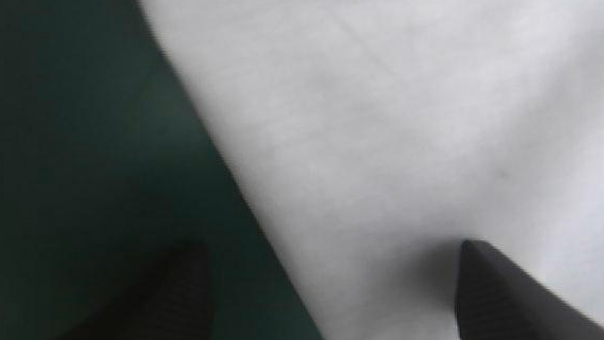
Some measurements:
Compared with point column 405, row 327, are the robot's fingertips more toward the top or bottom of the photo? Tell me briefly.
The robot's fingertips are closer to the top edge than point column 405, row 327.

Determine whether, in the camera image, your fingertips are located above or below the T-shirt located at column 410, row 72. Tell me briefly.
The fingertips appear below the T-shirt located at column 410, row 72 in the camera image.

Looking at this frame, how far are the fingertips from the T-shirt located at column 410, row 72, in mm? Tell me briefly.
It's 51 mm.

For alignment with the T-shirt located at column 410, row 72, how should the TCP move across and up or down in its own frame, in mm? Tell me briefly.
It's 18 mm to the right and 47 mm up.

